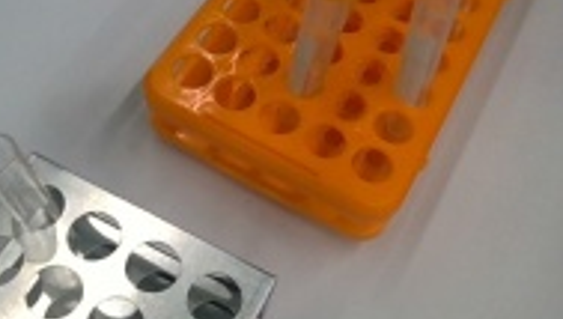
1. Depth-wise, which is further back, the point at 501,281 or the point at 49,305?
the point at 501,281
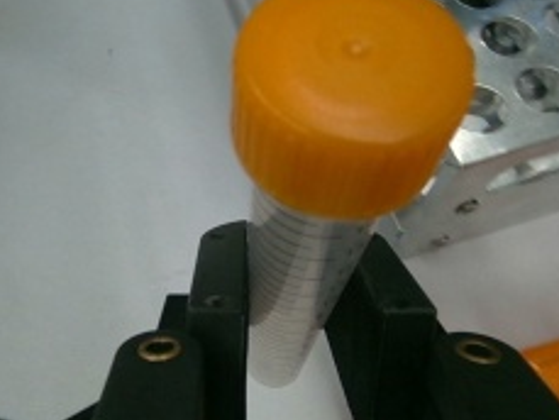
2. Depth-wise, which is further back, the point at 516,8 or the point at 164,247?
the point at 164,247
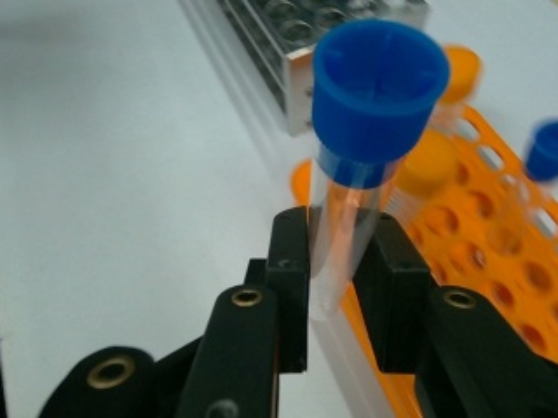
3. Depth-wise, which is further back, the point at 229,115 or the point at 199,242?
the point at 229,115
